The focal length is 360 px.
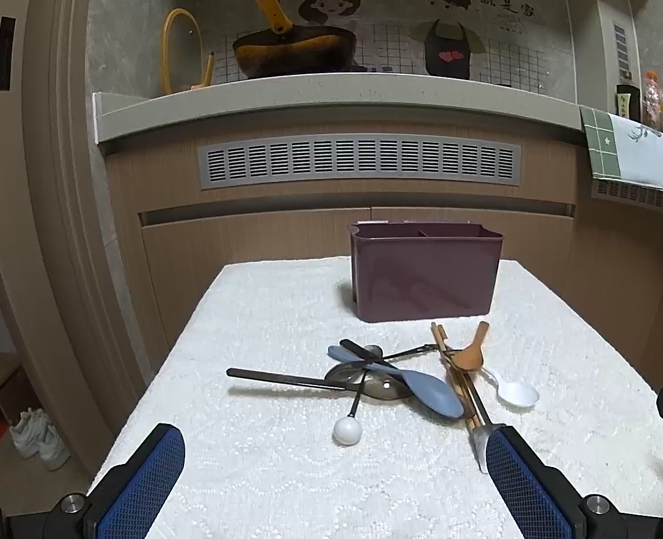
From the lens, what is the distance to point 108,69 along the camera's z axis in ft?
1.776

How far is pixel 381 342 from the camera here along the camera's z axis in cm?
38.1

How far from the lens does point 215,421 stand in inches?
10.65

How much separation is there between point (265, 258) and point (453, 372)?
0.430 m

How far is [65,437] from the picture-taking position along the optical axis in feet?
1.621

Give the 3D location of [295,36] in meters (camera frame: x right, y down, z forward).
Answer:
(-0.075, -0.502, 0.643)

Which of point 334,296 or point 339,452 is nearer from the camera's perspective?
point 339,452

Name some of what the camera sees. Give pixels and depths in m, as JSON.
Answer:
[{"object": "white-ball-tipped utensil", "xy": [346, 428], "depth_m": 0.245}, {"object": "dark purple utensil holder", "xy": [425, 270], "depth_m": 0.405}, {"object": "white-clothed table", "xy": [309, 538], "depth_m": 0.170}, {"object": "blue spoon", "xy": [415, 387], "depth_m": 0.276}, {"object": "kitchen counter", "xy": [334, 95], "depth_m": 0.539}, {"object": "wooden spoon", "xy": [469, 355], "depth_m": 0.318}]

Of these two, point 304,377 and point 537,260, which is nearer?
point 304,377

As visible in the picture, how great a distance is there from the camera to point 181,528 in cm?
17.0

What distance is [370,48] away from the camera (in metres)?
1.009

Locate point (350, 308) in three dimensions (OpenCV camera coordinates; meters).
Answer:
(0.025, 0.050, 0.463)

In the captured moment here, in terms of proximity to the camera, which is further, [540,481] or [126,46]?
[126,46]

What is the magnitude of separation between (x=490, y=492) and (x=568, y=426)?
0.109 m

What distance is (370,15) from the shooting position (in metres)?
0.966

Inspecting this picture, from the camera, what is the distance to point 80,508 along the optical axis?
2.11 inches

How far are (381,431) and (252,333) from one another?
0.691ft

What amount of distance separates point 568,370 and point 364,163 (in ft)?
1.486
